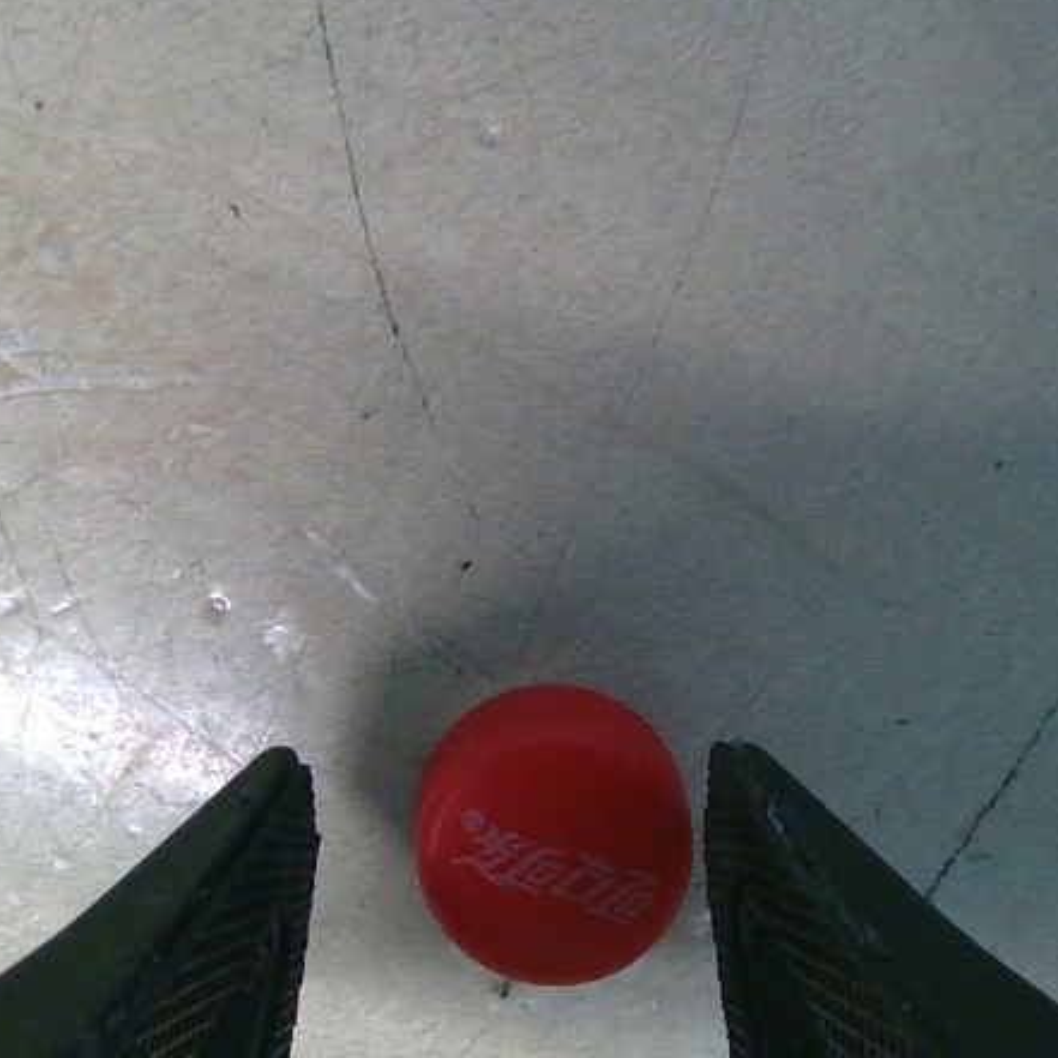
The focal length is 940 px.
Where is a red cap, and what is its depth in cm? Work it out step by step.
Pixel: (555, 831)
Endpoints: (552, 684), (552, 984)
Apparent size = 984 - 684 = 300 px
Physical size ~ 3.0 cm
Depth = focal length * physical size / apparent size = 940 * 3.0 / 300 = 9.4 cm
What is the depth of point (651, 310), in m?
0.102
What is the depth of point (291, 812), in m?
0.087
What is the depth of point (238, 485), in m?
0.104
